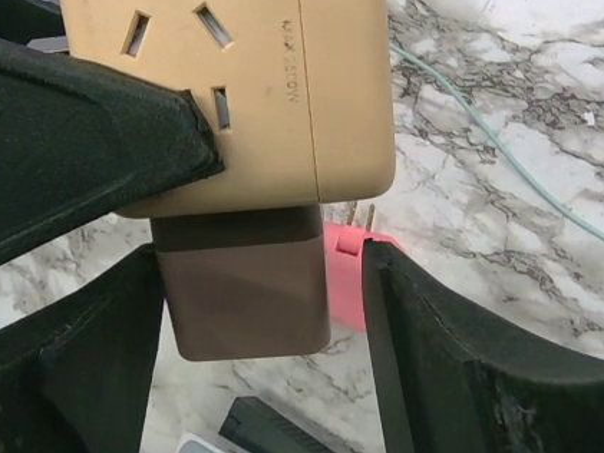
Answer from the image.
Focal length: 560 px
How much distance separates the camera from point (502, 288)?
311 mm
What's the depth to point (43, 273)?
443 mm
Please report the distance between the lens and point (359, 48).
93 mm
quick q: point (313, 112) under 180 mm from the cam? Return a boolean.
true
At what distance from the camera does point (576, 339) appear?
292 mm
